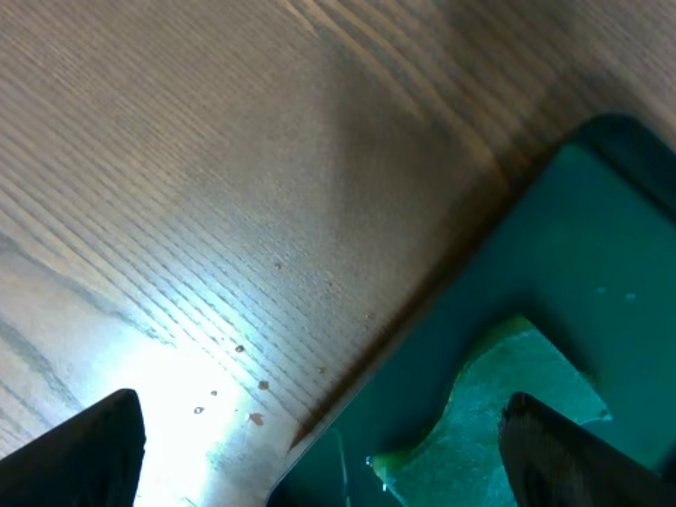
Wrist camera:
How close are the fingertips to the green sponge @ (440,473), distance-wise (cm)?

17.3 centimeters

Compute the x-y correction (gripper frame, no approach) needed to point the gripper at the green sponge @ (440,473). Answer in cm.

right 6.0 centimeters and down 13.4 centimeters

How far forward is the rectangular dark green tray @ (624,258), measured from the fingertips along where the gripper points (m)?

0.160 meters

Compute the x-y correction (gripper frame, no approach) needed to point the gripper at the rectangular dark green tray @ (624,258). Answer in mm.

right 170 millimeters and down 43 millimeters

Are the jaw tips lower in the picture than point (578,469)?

no

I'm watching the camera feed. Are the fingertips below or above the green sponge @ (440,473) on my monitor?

above

